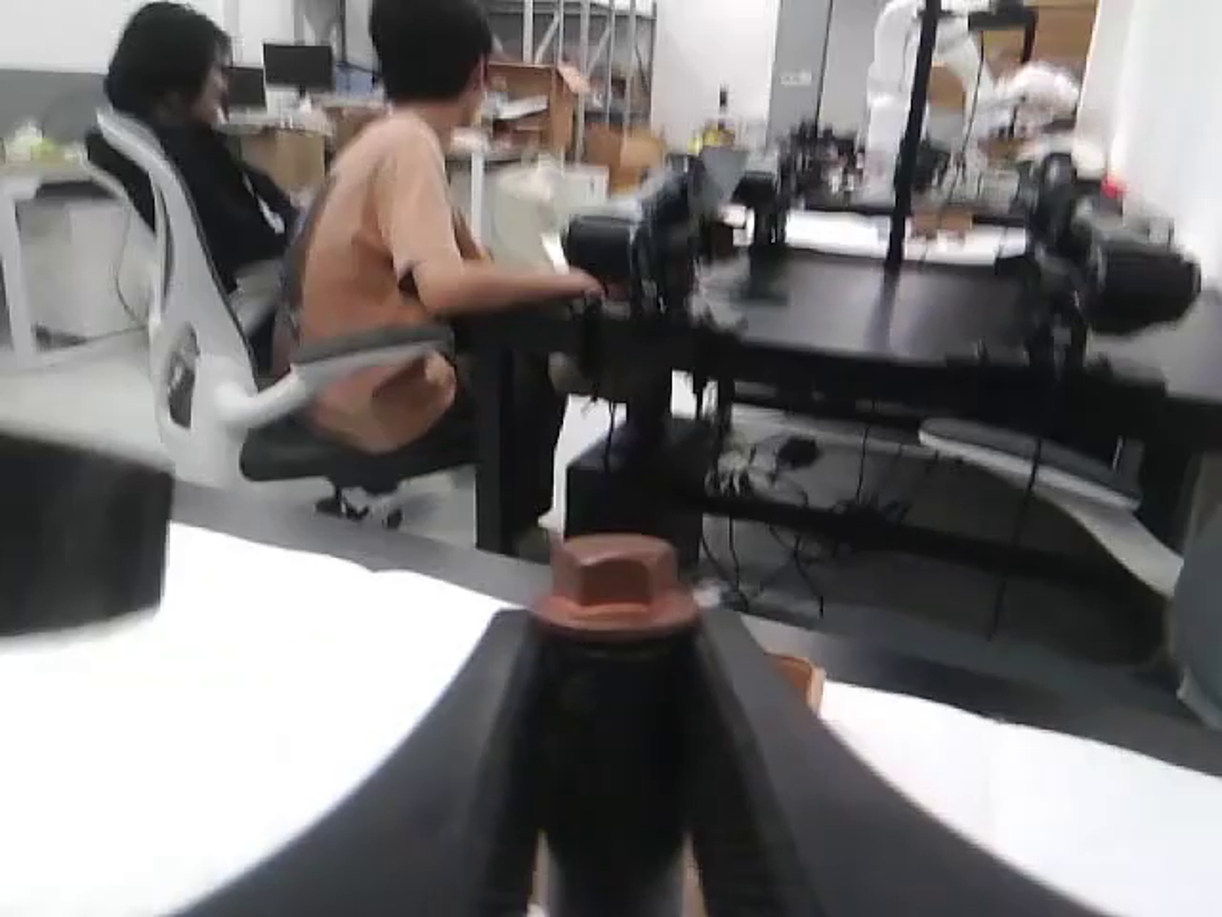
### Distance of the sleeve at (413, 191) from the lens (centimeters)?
It's roughly 147.7 centimeters from the lens.

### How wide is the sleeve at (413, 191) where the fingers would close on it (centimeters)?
Around 12.0 centimeters across.

